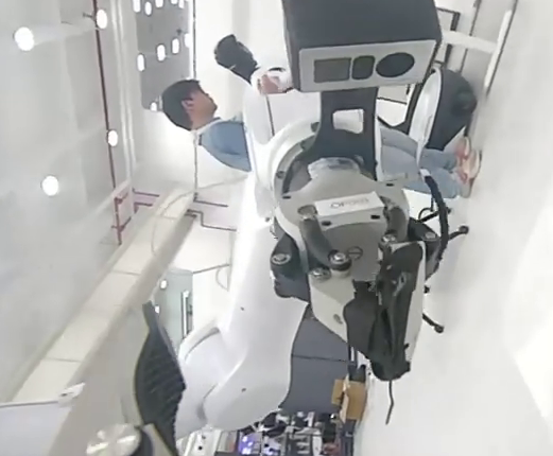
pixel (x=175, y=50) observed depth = 715.4 cm.
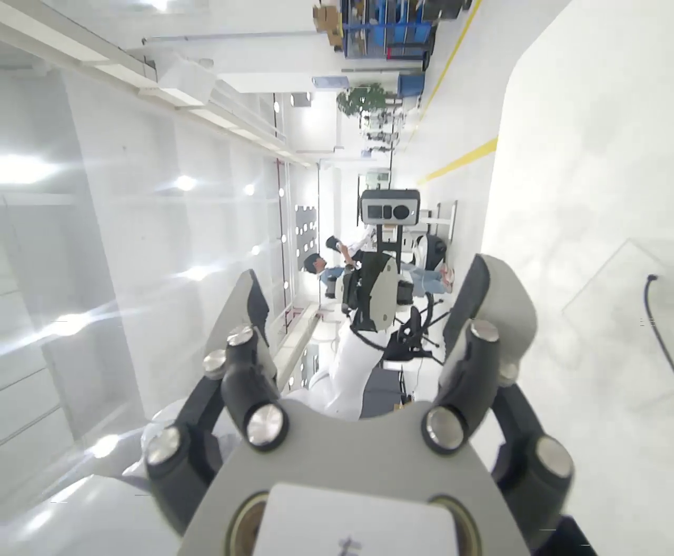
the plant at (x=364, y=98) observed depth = 519.0 cm.
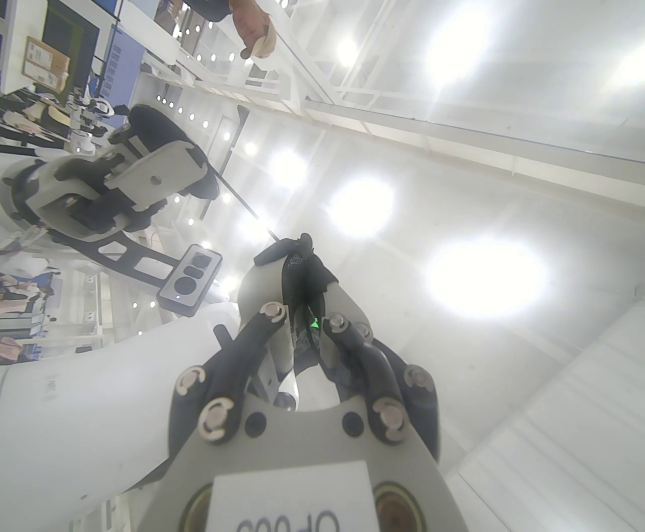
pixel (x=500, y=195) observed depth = 265.7 cm.
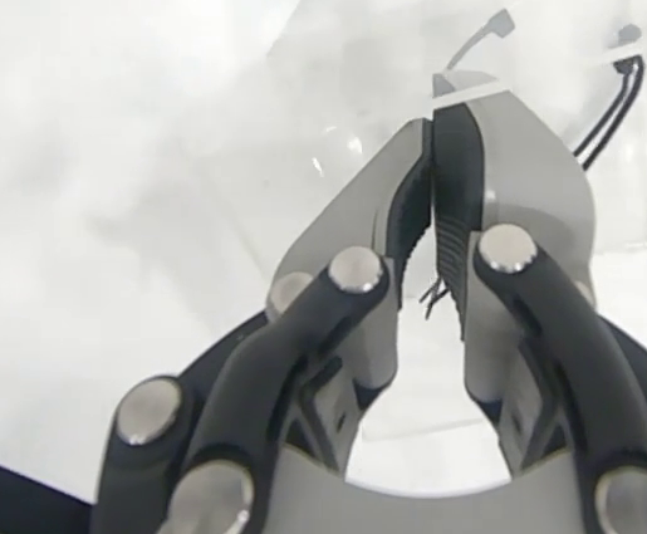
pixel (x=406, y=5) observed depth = 11.8 cm.
